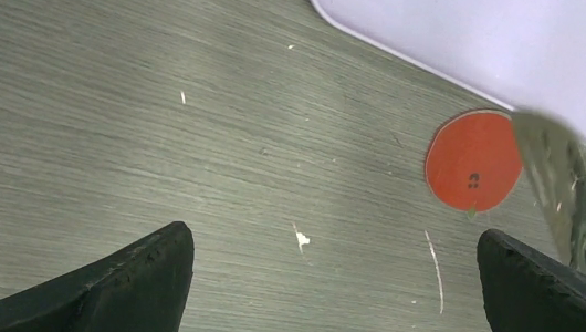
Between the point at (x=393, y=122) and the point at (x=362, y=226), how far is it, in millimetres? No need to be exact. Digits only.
77
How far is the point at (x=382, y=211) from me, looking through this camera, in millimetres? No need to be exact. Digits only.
338
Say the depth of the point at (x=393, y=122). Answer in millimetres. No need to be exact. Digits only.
320
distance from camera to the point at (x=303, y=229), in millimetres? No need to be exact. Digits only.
326
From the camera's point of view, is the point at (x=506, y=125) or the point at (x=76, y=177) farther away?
point at (x=506, y=125)
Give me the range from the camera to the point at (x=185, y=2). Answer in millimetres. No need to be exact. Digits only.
269
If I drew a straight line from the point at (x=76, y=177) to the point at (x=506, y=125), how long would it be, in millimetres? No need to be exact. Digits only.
290
